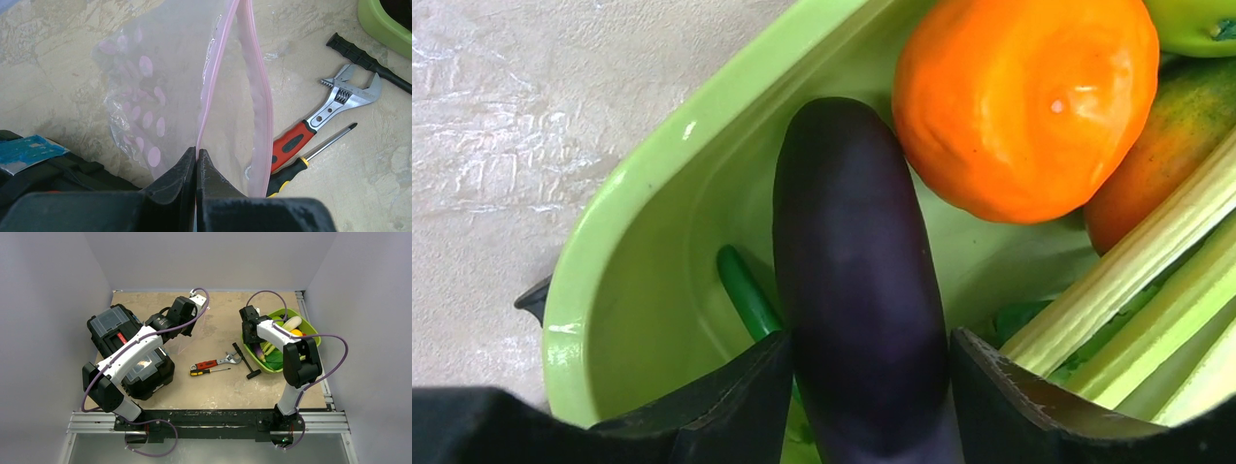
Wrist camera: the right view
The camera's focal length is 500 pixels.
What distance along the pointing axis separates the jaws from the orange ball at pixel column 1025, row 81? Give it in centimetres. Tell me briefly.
Around 2.9 cm to go.
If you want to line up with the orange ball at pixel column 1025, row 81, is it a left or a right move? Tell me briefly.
From what I can see, right.
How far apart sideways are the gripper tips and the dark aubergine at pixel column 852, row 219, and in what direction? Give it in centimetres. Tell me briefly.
Approximately 0.4 cm left.
